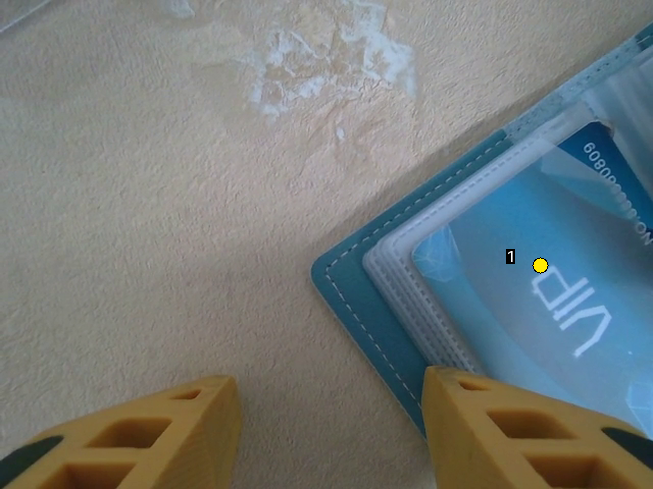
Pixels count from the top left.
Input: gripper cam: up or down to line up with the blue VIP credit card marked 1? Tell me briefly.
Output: It has to go up to point at the blue VIP credit card marked 1.
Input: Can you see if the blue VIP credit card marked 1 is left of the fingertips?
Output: Nope
